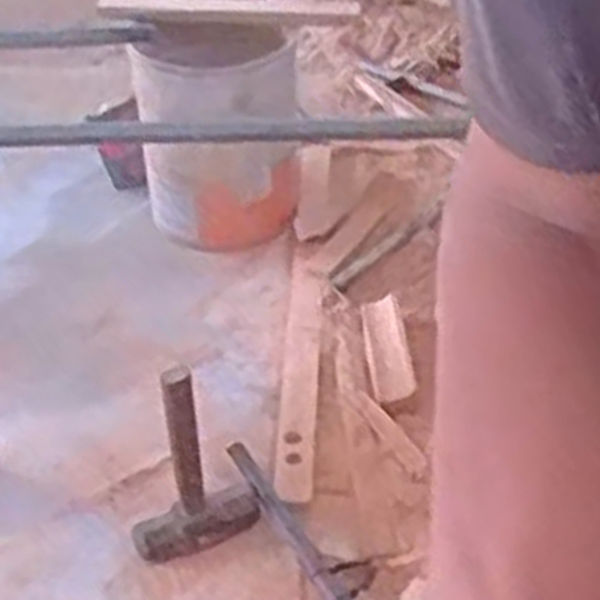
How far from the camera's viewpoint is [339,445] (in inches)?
68.97

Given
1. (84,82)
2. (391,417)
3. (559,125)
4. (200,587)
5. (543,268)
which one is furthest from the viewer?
(84,82)

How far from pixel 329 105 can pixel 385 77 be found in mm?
137

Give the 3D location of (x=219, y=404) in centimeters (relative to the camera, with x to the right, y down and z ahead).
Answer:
(-12.2, 16.1, 182.5)

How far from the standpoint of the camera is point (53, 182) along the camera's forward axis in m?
2.237

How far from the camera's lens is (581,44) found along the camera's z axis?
0.295m

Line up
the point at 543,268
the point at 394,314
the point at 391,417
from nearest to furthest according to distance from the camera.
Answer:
the point at 543,268 → the point at 391,417 → the point at 394,314

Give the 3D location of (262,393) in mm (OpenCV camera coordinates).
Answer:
(-58, 146, 1856)

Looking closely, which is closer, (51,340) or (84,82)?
(51,340)

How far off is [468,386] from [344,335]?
1587 millimetres

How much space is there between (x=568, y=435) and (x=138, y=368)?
1.582 m

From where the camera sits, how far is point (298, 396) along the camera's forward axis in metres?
1.847

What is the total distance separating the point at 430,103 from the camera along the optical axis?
2.544 m

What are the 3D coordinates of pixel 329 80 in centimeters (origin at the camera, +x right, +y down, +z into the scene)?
(6.7, -48.5, 266.1)

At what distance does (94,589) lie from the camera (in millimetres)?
1552

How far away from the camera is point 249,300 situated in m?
2.059

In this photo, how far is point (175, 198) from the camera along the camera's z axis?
2.072 meters

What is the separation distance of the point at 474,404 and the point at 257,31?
170.4 centimetres

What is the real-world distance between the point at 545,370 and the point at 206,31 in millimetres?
1660

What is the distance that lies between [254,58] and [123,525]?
774 mm

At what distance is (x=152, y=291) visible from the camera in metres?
2.061

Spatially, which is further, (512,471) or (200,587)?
(200,587)

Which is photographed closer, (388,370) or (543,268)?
(543,268)
